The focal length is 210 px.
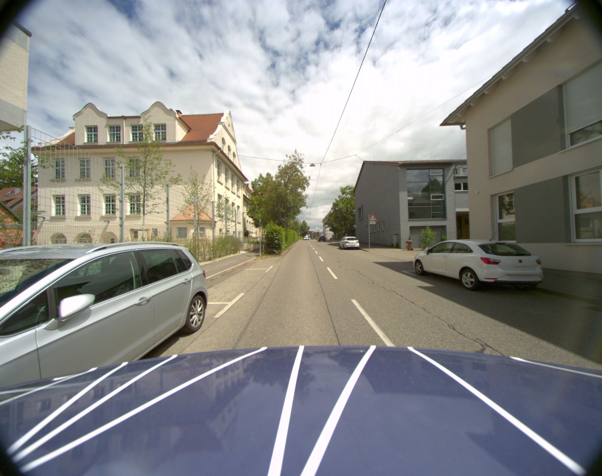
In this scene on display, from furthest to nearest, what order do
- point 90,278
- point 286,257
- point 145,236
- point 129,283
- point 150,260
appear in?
point 286,257 → point 145,236 → point 150,260 → point 129,283 → point 90,278

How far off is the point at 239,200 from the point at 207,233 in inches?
465

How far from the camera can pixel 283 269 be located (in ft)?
37.4

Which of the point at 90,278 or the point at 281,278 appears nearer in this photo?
the point at 90,278

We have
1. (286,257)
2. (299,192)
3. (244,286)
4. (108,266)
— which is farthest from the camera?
(299,192)

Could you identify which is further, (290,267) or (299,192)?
(299,192)

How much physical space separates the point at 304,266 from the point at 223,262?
217 inches

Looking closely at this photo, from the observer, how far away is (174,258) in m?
3.67

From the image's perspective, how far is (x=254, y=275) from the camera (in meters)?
10.00

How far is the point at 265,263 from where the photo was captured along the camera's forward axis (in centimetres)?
1419

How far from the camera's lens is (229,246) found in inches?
664

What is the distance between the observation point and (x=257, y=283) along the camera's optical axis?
8423 millimetres

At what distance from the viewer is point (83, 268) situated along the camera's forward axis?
7.06ft

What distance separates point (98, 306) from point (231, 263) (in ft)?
37.6

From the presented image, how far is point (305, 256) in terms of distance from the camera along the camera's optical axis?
59.0ft

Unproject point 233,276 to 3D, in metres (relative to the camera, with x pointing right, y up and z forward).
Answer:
(-3.23, -1.70, 9.87)

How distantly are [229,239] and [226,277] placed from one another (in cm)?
811

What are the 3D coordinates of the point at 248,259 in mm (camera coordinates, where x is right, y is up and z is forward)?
(-4152, -1459, 16429)

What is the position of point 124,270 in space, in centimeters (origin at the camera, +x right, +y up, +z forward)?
(-223, -38, 266)

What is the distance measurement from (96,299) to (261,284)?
566 centimetres

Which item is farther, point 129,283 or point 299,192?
point 299,192

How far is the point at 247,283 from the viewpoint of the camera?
832cm

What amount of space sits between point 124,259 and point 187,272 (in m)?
1.12
